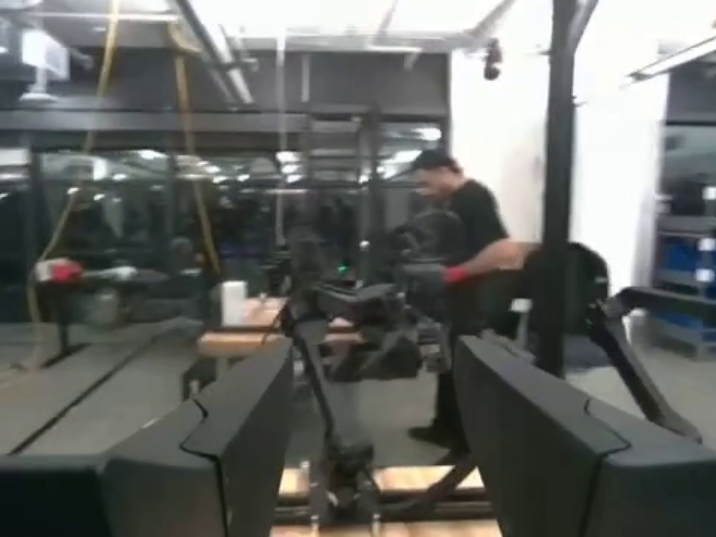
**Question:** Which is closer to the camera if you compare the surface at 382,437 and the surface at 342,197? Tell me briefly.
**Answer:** Should be the surface at 382,437.

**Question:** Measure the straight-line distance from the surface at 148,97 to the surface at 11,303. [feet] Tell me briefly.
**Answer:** Around 8.0 ft.

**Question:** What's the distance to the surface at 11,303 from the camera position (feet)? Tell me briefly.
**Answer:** The surface at 11,303 sits about 15.0 ft away.

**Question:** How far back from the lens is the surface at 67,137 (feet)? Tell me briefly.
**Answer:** Its depth is about 14.7 ft.

